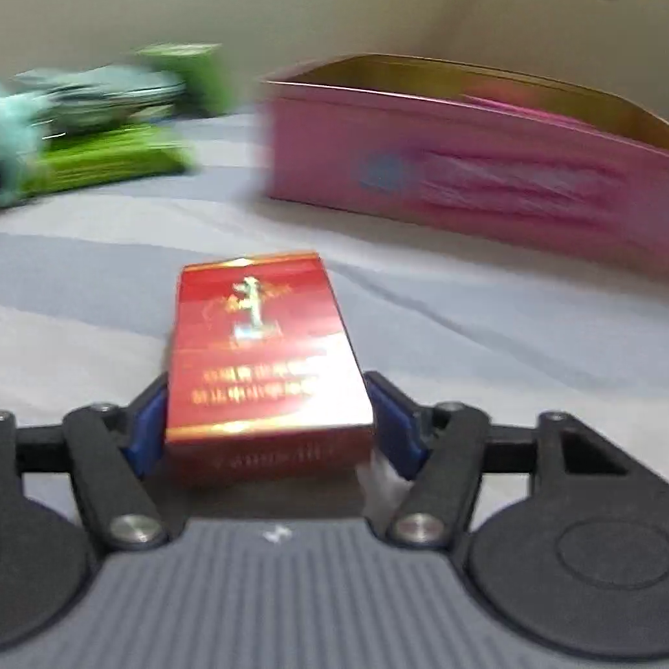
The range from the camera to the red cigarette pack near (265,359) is 12.0 cm.
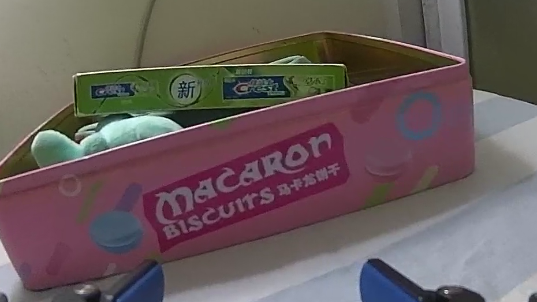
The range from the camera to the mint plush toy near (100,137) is 25.3 cm.
